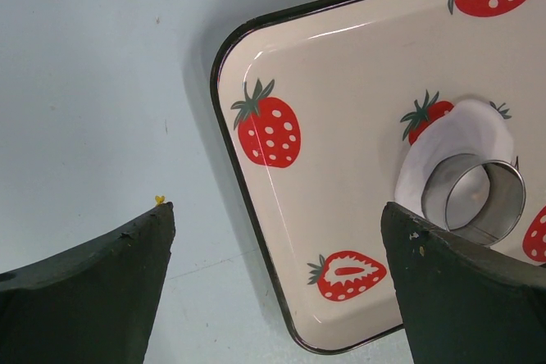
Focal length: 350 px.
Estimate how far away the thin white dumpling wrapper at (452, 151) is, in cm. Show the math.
Actual size ≈ 10.5 cm
Endpoints: (395, 188), (503, 119)
Apparent size = sqrt((503 - 395)^2 + (188 - 119)^2) = 128 px
Distance from the camera = focal length * actual size / apparent size = 350 * 10.5 / 128 = 28.7 cm
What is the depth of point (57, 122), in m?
0.223
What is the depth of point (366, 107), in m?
0.261
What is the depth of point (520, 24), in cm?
26.9
